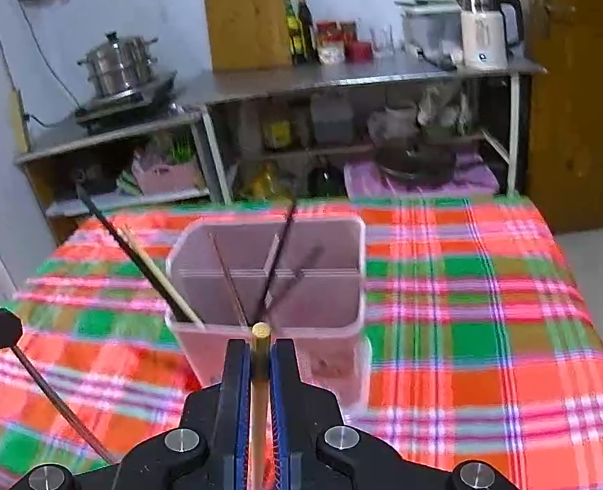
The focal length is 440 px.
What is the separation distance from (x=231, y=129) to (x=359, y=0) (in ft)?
2.374

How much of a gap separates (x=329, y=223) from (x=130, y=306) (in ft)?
0.940

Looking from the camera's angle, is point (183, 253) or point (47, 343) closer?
point (183, 253)

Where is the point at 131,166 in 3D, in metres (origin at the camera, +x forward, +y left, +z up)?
(1.485, 0.614, 0.289)

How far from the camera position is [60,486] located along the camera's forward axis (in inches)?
2.36

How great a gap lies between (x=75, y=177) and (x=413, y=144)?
129.5cm

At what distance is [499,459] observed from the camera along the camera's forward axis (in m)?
0.284

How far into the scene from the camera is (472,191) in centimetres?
140.7

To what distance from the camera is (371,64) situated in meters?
1.390

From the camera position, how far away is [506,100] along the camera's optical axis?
1352mm

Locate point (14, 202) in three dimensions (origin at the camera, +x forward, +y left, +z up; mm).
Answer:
(1340, 1041, 156)

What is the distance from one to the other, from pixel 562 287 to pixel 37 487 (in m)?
0.492

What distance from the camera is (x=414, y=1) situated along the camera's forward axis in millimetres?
1339

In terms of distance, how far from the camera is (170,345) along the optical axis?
0.437m

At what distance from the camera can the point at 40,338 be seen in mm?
466

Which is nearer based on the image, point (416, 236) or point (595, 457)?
point (595, 457)

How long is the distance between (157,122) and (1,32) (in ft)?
2.511

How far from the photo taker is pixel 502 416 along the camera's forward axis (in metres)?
0.315

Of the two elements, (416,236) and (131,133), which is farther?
(131,133)

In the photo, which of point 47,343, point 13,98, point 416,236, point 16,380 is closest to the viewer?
point 16,380

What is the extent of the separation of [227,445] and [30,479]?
39 mm

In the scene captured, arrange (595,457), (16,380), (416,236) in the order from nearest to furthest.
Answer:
(595,457) → (16,380) → (416,236)

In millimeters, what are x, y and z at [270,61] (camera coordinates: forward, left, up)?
(1566, 108, 704)
